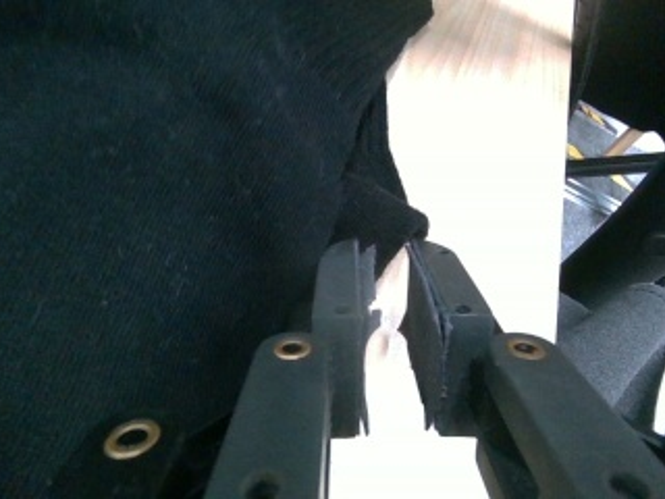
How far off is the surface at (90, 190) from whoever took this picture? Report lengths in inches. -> 3.8
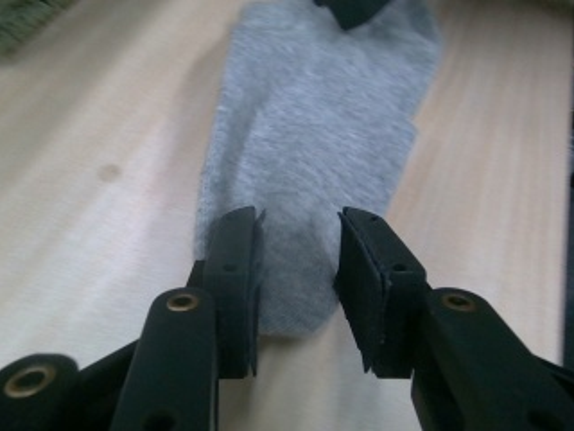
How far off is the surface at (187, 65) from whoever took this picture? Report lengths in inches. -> 5.4
